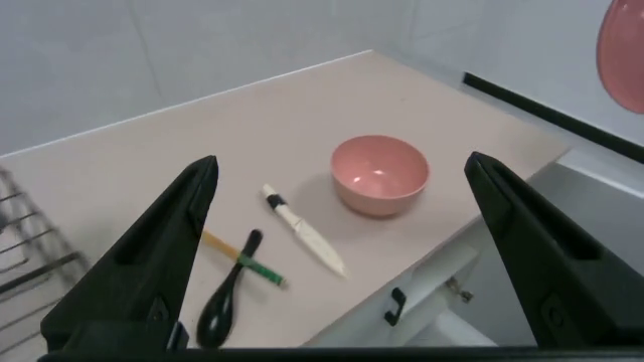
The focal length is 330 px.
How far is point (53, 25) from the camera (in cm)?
52.6
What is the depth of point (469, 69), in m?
1.305
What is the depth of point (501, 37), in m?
1.157
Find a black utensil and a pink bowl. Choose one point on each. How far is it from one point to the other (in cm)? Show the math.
Black utensil: at (215, 320), depth ≈ 35.6 cm
Pink bowl: at (378, 165), depth ≈ 55.0 cm
Gap in the image plane ≈ 27.9 cm
Depth gap = 55.0 - 35.6 = 19.4 cm
Total distance = √(gap in the image plane² + depth gap²) = √(27.9² + 19.4²) = 34.0 cm
